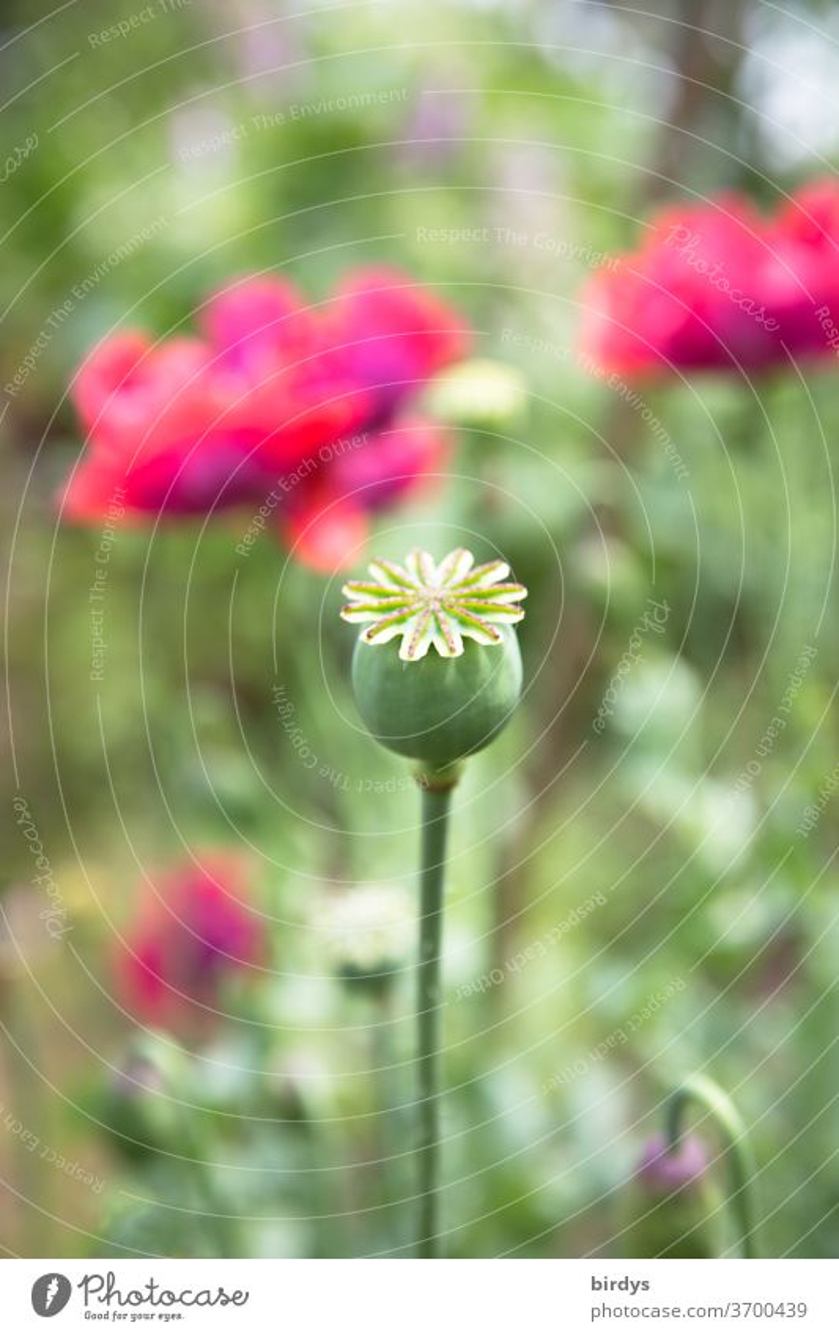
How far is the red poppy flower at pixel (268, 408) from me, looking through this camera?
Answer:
It's 45.1 cm away.
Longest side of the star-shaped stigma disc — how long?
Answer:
I'd put the star-shaped stigma disc at 3.1 cm.
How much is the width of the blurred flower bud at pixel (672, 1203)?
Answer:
I'd estimate 2.0 cm.
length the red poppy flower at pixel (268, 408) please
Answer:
Approximately 9.7 cm.
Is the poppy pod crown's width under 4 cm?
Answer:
yes
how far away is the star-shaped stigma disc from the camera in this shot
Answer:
That's 33.8 cm.
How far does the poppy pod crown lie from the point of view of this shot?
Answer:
Estimated at 33.4 cm.
